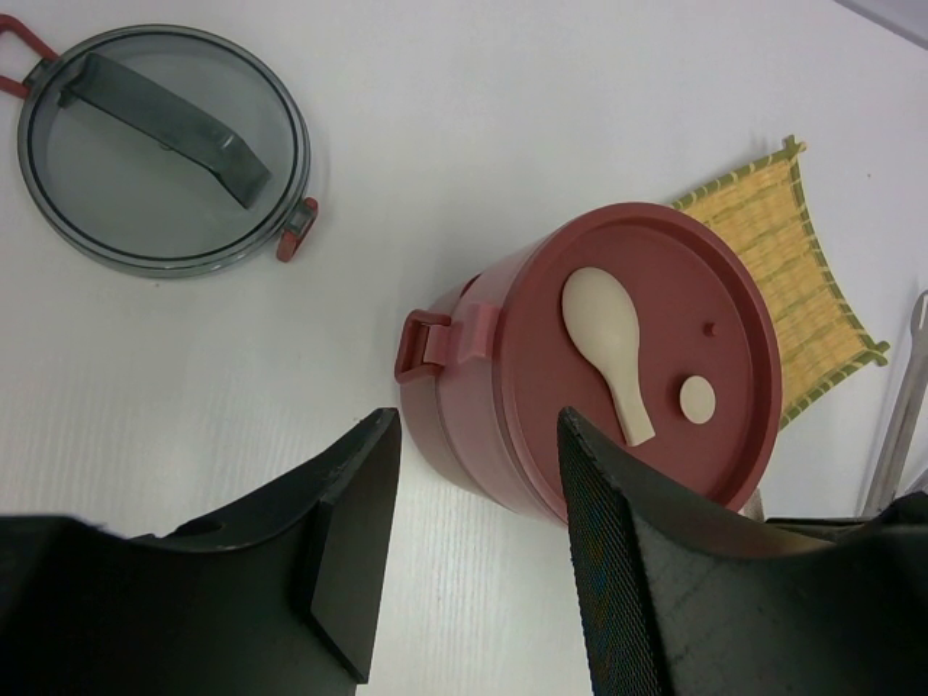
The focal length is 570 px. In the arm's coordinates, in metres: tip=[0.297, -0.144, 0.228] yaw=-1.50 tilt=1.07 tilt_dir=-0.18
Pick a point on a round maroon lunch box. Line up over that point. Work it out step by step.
Round maroon lunch box: pixel (490, 366)
Where the gripper would land: (336, 426)
Error right in the image ≈ 0.030 m
Error up in the image ≈ 0.021 m
Image right, in the arm's axes = (cos(yaw), sin(yaw)) = (cos(-1.50), sin(-1.50)) = (0.071, -0.997)
Image up, in the arm's axes = (-sin(yaw), cos(yaw)) = (0.997, 0.071)
Move = error right × image right + error up × image up = 0.030 × (0.071, -0.997) + 0.021 × (0.997, 0.071) = (0.023, -0.028) m
New position = tip + move = (0.297, -0.144) + (0.023, -0.028) = (0.320, -0.172) m
Distance to move = √(0.023² + (-0.028)²) = 0.036 m
Lined up before moving (within 0.02 m)? 0.036 ≥ 0.02, so no
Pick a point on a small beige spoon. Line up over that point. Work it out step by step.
Small beige spoon: pixel (598, 308)
Where the gripper would land: (336, 426)
Error right in the image ≈ 0.074 m
Error up in the image ≈ 0.046 m
Image right, in the arm's axes = (cos(yaw), sin(yaw)) = (cos(-1.50), sin(-1.50)) = (0.071, -0.997)
Image up, in the arm's axes = (-sin(yaw), cos(yaw)) = (0.997, 0.071)
Move = error right × image right + error up × image up = 0.074 × (0.071, -0.997) + 0.046 × (0.997, 0.071) = (0.051, -0.071) m
New position = tip + move = (0.297, -0.144) + (0.051, -0.071) = (0.348, -0.215) m
Distance to move = √(0.051² + (-0.071)²) = 0.087 m
Lined up before moving (within 0.02 m)? 0.087 ≥ 0.02, so no
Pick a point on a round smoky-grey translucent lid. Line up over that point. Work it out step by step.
Round smoky-grey translucent lid: pixel (166, 141)
Where the gripper would land: (336, 426)
Error right in the image ≈ -0.096 m
Error up in the image ≈ 0.134 m
Image right, in the arm's axes = (cos(yaw), sin(yaw)) = (cos(-1.50), sin(-1.50)) = (0.071, -0.997)
Image up, in the arm's axes = (-sin(yaw), cos(yaw)) = (0.997, 0.071)
Move = error right × image right + error up × image up = -0.096 × (0.071, -0.997) + 0.134 × (0.997, 0.071) = (0.127, 0.105) m
New position = tip + move = (0.297, -0.144) + (0.127, 0.105) = (0.424, -0.039) m
Distance to move = √(0.127² + 0.105²) = 0.165 m
Lined up before moving (within 0.02 m)? 0.165 ≥ 0.02, so no
